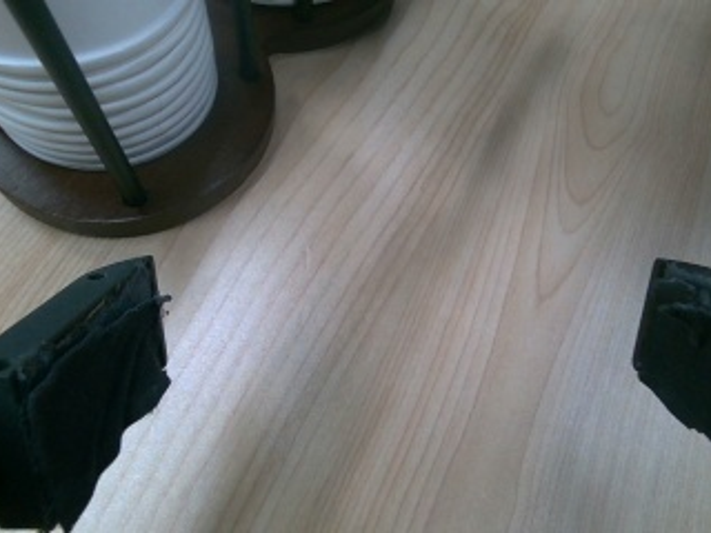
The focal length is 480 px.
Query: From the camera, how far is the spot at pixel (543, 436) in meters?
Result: Approximately 0.152 m.
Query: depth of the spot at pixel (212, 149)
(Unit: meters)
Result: Approximately 0.166 m.
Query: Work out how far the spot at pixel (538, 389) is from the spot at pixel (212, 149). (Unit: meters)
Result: Approximately 0.136 m.
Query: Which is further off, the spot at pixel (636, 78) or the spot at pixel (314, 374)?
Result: The spot at pixel (636, 78).
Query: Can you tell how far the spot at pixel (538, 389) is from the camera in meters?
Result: Approximately 0.158 m.
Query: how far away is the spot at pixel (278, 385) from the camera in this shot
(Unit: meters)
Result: Approximately 0.149 m.
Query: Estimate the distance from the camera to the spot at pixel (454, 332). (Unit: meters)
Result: Approximately 0.162 m.
